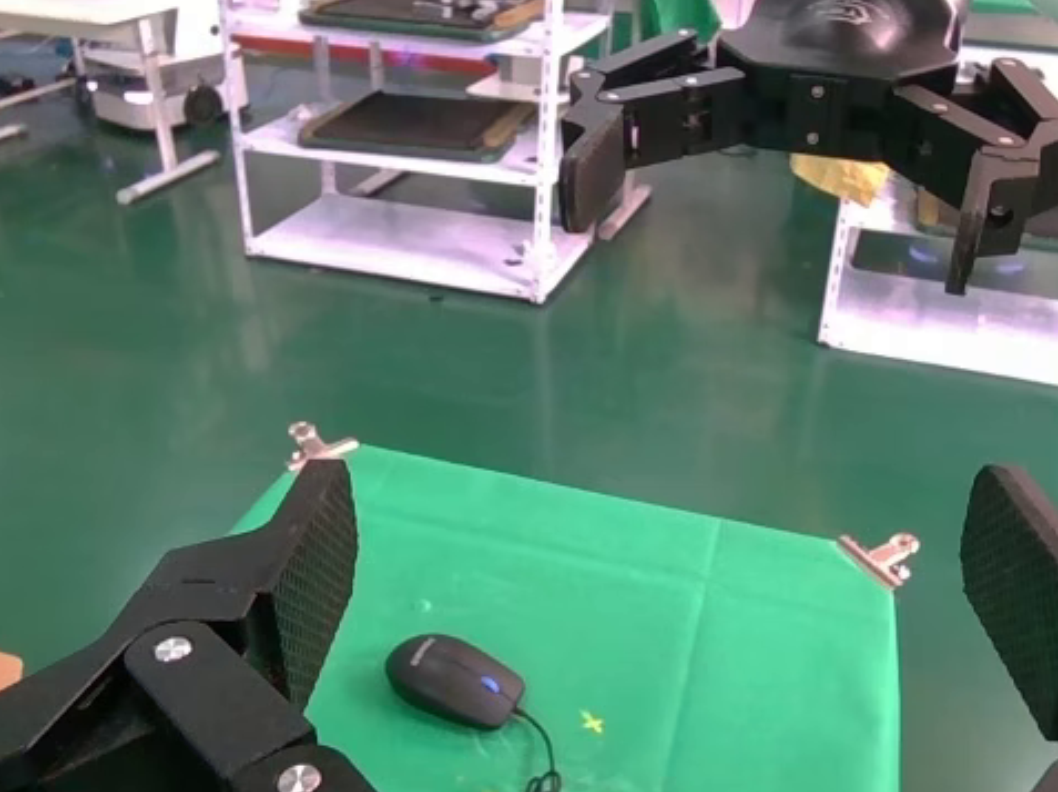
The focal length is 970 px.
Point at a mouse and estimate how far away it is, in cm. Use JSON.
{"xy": [451, 682], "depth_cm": 68.7}
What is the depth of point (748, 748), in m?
0.703
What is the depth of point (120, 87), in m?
3.707
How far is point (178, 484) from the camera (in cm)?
194.7
